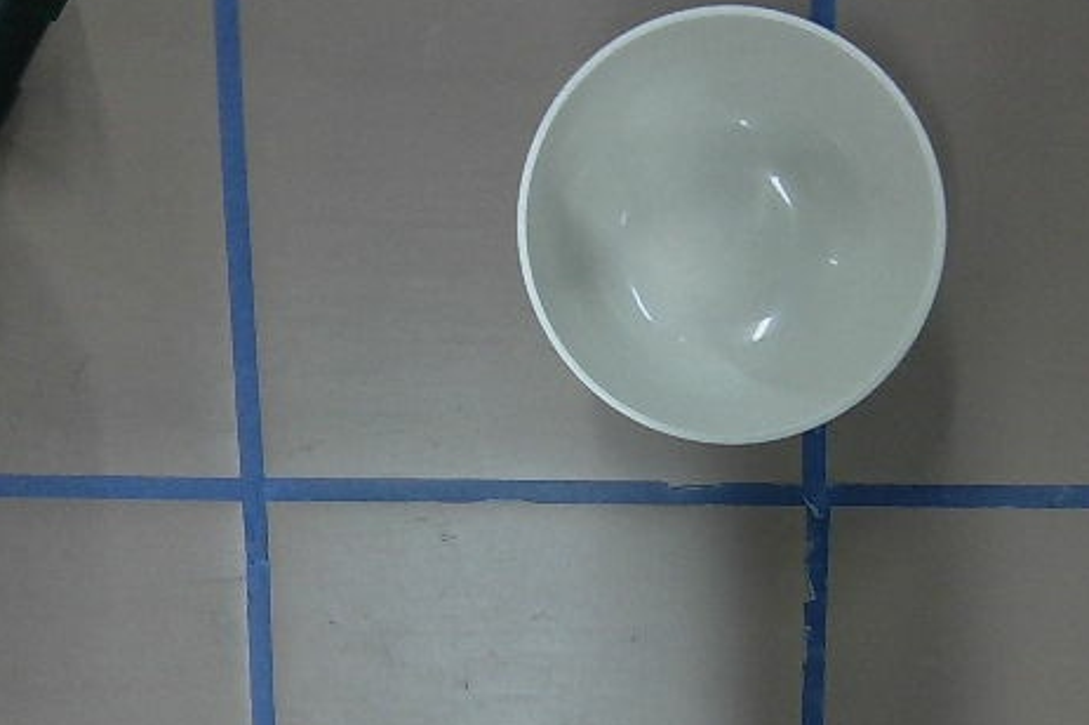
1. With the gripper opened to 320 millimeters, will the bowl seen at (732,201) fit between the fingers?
Yes.
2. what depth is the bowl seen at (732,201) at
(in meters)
Around 0.454 meters.
